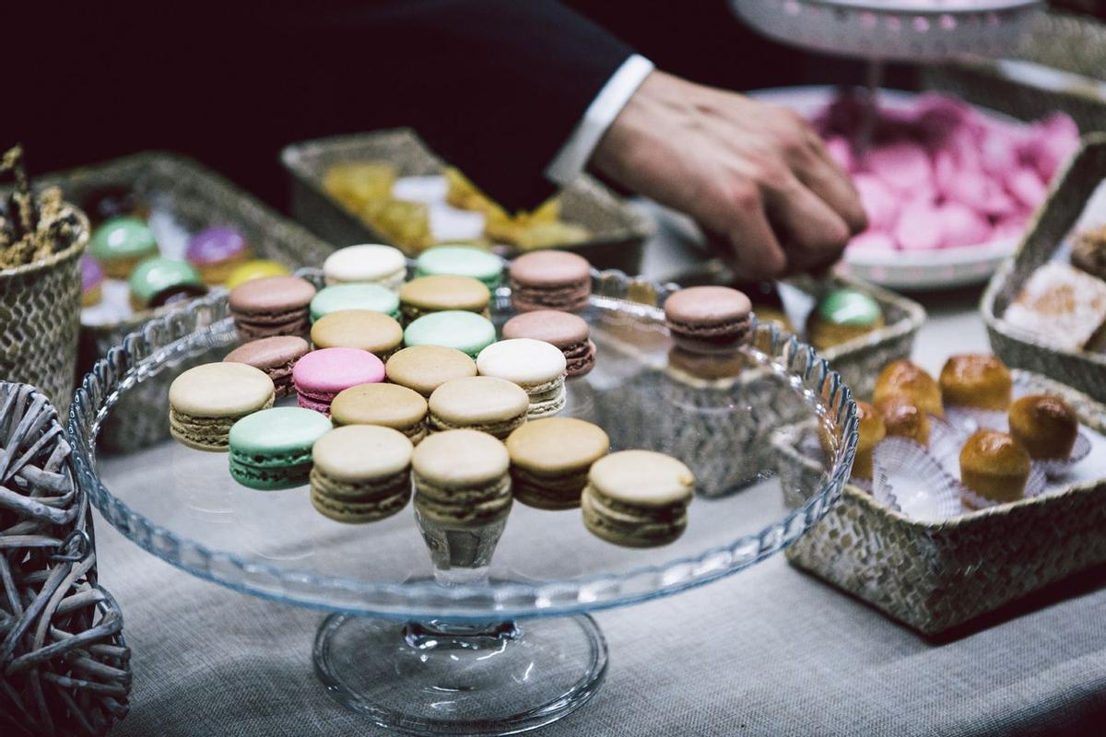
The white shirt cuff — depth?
Somewhere near 968 millimeters.
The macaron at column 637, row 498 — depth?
Somewhere near 705 millimeters.
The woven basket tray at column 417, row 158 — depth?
Somewhere near 1202 millimeters.
